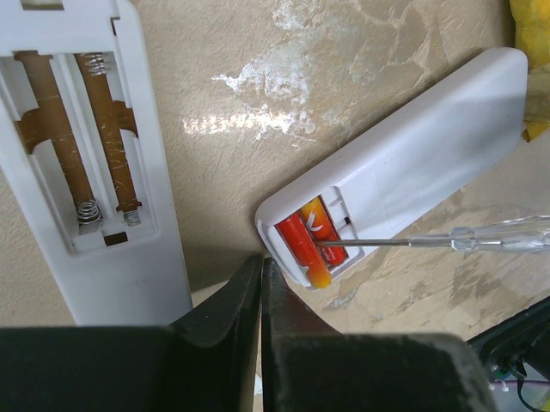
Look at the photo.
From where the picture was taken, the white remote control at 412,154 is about five inches away.
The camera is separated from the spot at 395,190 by five inches.
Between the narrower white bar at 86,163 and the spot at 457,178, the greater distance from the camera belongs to the spot at 457,178.
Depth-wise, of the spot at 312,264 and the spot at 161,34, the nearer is the spot at 161,34.
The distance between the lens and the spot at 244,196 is five inches.
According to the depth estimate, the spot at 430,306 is ten inches from the camera.
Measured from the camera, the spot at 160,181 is four inches away.
